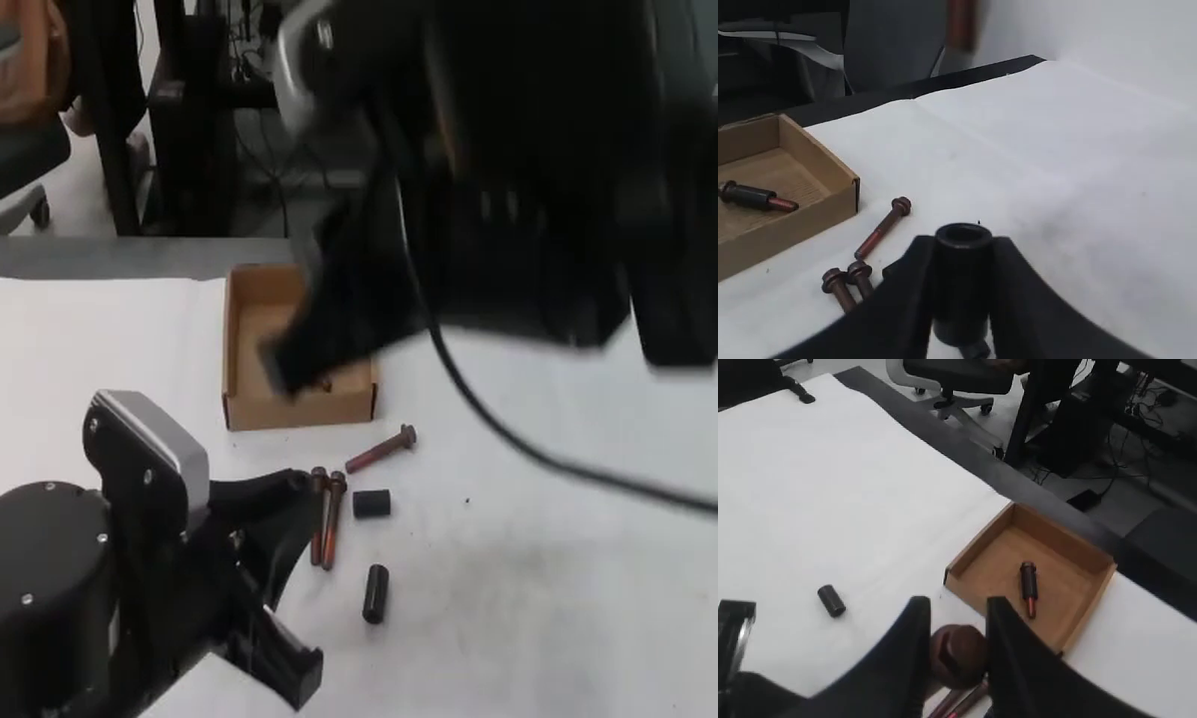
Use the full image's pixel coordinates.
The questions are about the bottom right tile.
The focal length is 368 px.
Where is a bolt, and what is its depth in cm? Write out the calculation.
Position in the image: (957, 655)
Edge pixels: (929, 656), (987, 658)
Apparent size = √((987 - 929)² + (658 - 656)²) = 58 px
True size ≈ 1.7 cm
Depth = focal length · true size / apparent size = 368 · 1.7 / 58 = 10.8 cm
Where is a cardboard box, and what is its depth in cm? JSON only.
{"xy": [981, 562], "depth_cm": 47.6}
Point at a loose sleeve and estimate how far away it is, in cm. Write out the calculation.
Position in the image: (833, 600)
Edge pixels: (822, 585), (840, 615)
Apparent size = √((840 - 822)² + (615 - 585)²) = 35 px
True size ≈ 3.8 cm
Depth = focal length · true size / apparent size = 368 · 3.8 / 35 = 40.0 cm
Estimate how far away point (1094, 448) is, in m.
1.841
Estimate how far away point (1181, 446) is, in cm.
185.9
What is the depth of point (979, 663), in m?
0.109
